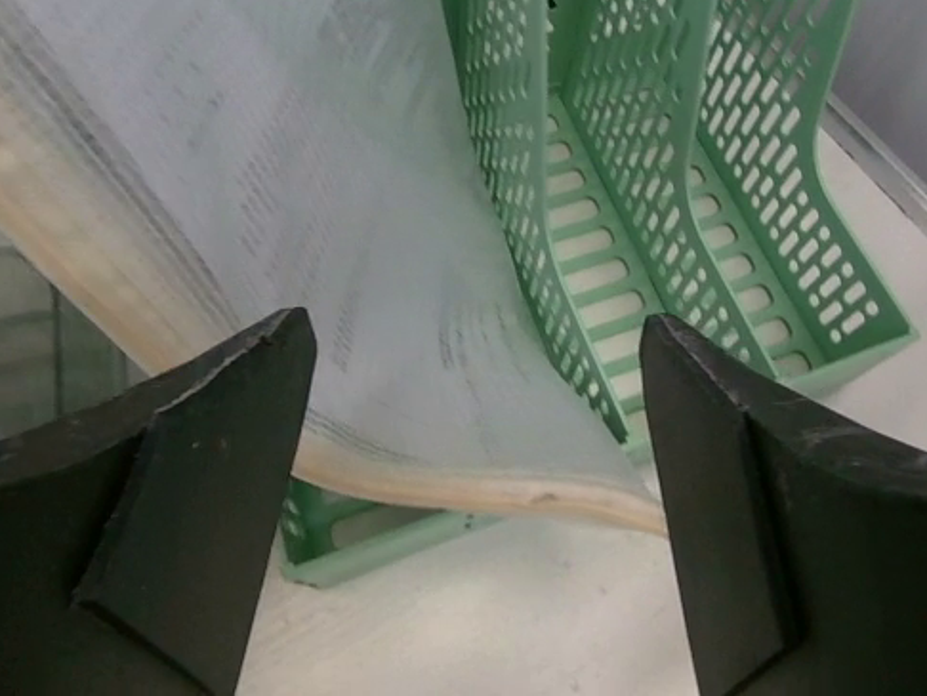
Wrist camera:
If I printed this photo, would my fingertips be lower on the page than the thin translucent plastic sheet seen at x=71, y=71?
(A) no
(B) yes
B
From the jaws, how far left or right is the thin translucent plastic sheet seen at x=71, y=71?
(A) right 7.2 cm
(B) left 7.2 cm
B
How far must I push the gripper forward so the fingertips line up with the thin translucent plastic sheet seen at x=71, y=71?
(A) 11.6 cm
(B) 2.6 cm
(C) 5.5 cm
B
